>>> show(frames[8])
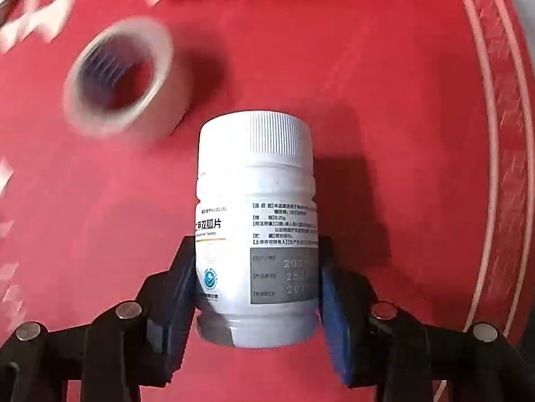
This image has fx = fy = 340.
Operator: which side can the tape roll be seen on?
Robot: Left
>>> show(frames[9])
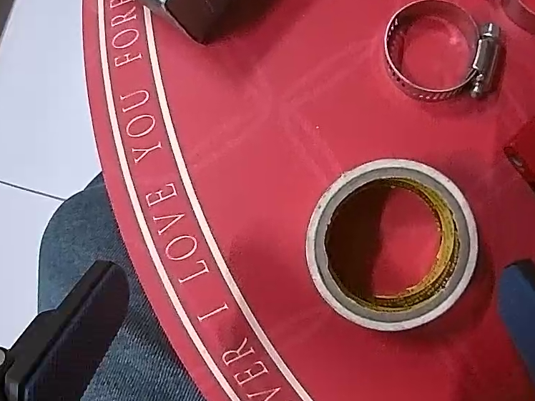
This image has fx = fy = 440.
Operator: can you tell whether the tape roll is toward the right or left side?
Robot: Right
